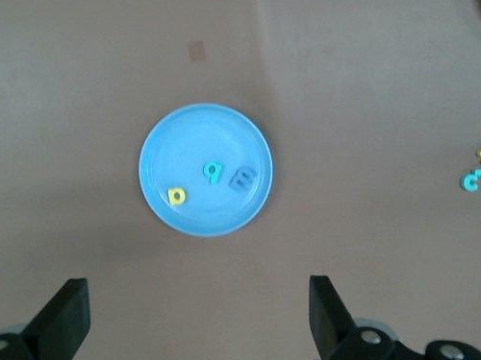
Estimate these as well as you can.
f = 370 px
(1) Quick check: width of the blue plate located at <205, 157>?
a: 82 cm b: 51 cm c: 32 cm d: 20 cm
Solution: d
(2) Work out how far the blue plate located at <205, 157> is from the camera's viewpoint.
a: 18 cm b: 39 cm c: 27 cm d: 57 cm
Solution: d
